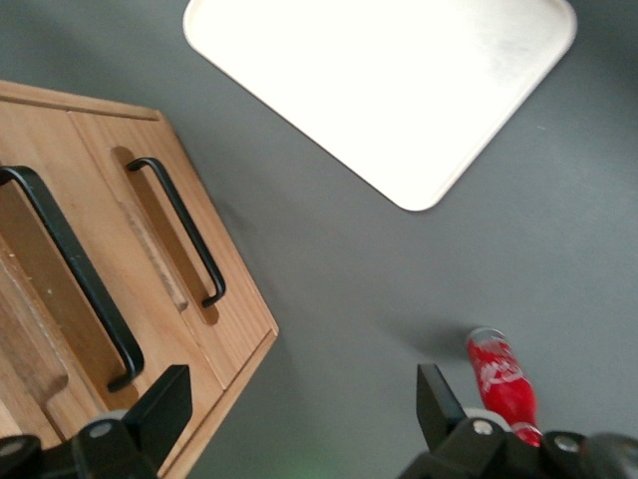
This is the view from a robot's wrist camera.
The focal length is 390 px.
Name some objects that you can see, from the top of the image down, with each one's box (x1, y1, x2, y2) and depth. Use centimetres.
white tray: [183, 0, 576, 211]; 45.1 cm
wooden cabinet: [0, 82, 277, 477]; 24.6 cm

